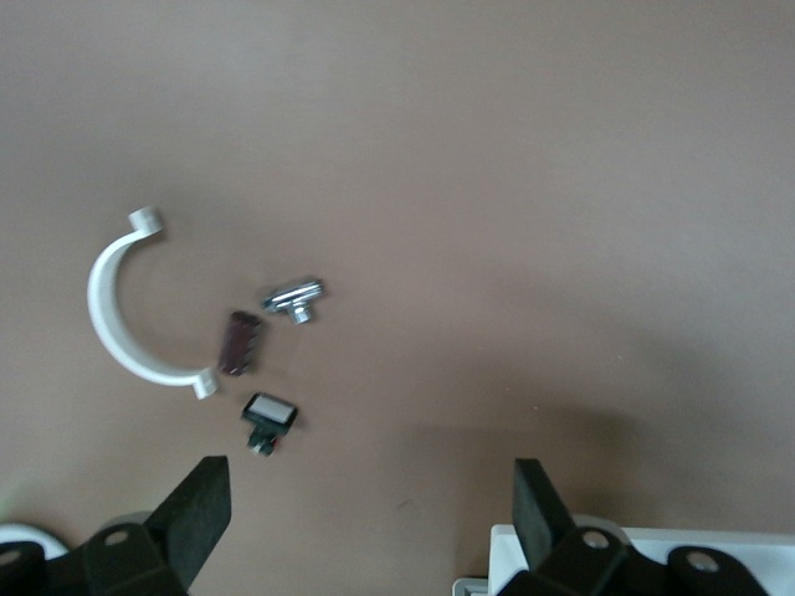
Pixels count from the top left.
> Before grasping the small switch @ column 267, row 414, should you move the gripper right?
no
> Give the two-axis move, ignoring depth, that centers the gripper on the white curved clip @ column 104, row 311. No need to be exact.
0.30 m to the left, 0.03 m up
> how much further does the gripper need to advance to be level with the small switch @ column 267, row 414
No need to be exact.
0.32 m
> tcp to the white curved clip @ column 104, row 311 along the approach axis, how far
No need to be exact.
0.33 m
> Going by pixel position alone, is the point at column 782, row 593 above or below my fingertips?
below
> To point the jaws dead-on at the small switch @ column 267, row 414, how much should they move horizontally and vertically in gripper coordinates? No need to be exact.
0.13 m to the left, 0.08 m down
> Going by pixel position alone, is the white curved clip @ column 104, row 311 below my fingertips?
no
